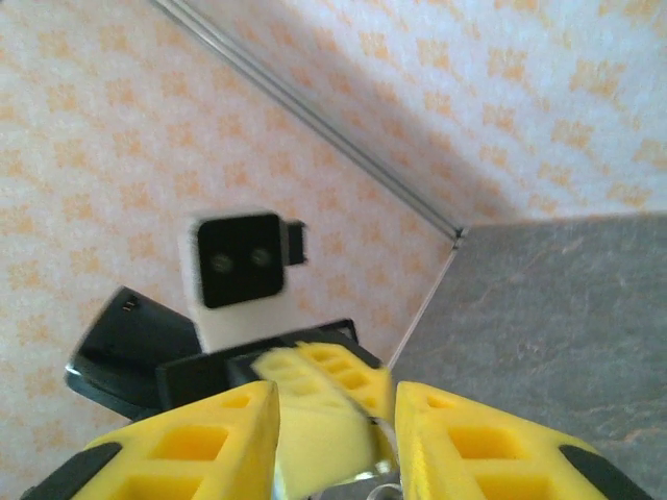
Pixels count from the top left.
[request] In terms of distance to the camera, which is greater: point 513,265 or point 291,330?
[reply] point 513,265
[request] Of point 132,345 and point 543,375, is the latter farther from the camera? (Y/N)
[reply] Y.
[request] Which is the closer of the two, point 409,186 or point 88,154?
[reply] point 88,154
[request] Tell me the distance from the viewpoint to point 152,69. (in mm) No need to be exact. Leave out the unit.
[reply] 749
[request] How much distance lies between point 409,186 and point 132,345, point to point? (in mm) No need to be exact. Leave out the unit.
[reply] 745
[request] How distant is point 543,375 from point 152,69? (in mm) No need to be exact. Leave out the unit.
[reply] 818
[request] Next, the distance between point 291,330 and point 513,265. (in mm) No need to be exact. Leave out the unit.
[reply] 596
